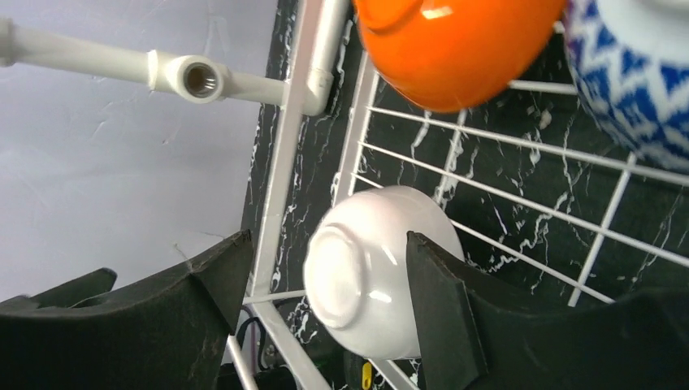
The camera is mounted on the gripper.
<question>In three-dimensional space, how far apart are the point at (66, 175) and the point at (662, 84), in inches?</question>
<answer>24.0 in</answer>
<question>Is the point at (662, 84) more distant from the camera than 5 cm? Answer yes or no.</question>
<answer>yes</answer>
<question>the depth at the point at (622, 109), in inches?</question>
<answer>4.4 in</answer>
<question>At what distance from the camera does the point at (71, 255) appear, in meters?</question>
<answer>0.519 m</answer>
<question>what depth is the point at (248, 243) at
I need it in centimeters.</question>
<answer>14.4 cm</answer>
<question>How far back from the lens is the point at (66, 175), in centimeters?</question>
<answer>48.1 cm</answer>
